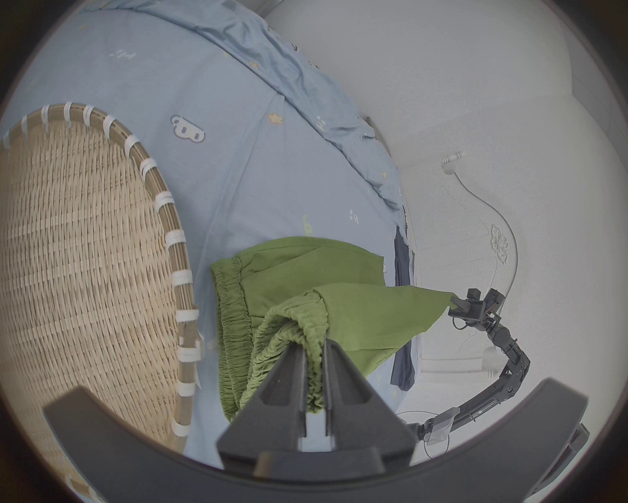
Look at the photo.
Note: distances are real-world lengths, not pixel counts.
Point (414, 134) and point (296, 190) sit about 67.5in from each other.
In this photo, of point (296, 190) and point (414, 134), the one closer to the camera is point (296, 190).
Checking point (220, 214) against point (270, 156), the one with less depth is point (220, 214).
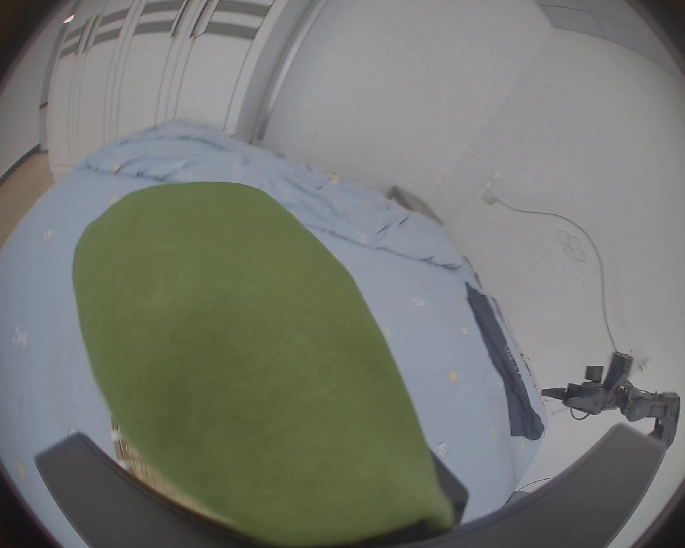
Point (508, 217) and point (358, 195) sit about 38.6in from each other.
In this photo, of point (462, 323) and point (506, 184), the one closer to the camera is point (462, 323).
Checking point (397, 215) against point (204, 168), the one with less depth is point (204, 168).
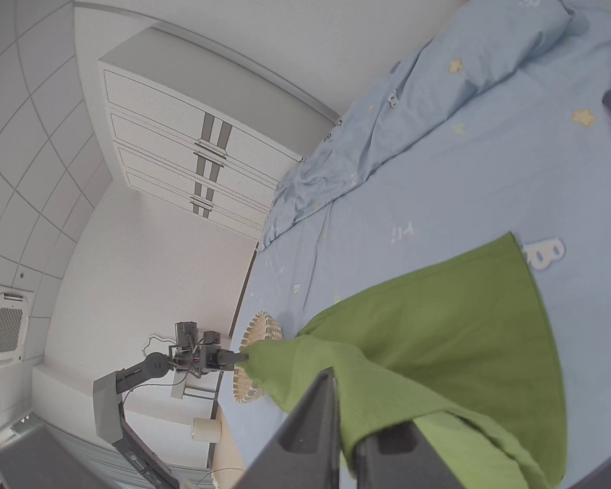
Point (416, 266) and point (514, 395) sit about 8.6in from each other.
In this photo, of point (514, 395) and point (416, 266), the one closer to the camera is point (514, 395).
Checking point (248, 188) against point (338, 74), the one with less depth is point (338, 74).
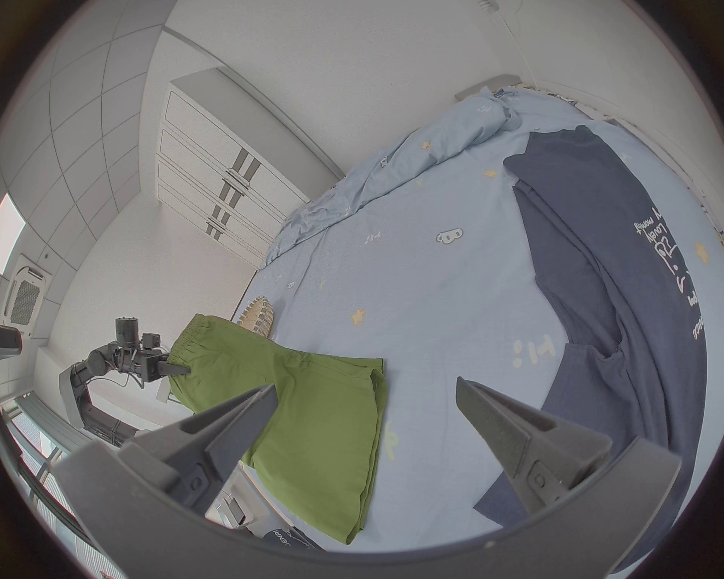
Point (301, 376) and point (305, 205) sit about 49.4in from each other.
In this photo, of point (204, 296) and point (249, 155), the one closer to the camera is point (249, 155).
Checking point (256, 183) against point (441, 229), the one with less depth is point (441, 229).
